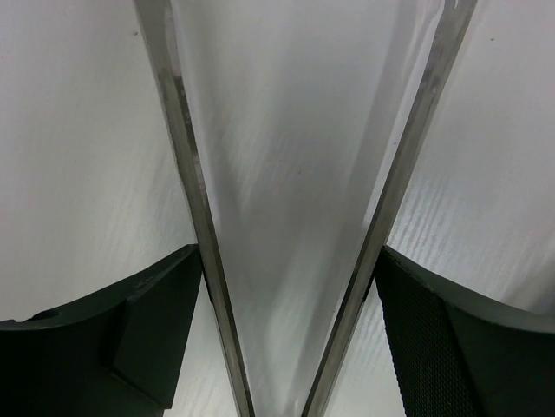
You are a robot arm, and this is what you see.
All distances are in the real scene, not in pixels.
Distance between the spot at [154, 266] and the spot at [456, 153] please
Roughly 127 millimeters.

Distance between the spot at [104, 115] and the spot at [91, 387] please
Roughly 109 millimeters.

Distance between the spot at [402, 192] and the spot at [244, 109] please
Roughly 75 millimeters.

How far away from the viewer does the spot at [244, 109] sit?
It's roughly 139 millimeters from the lens.

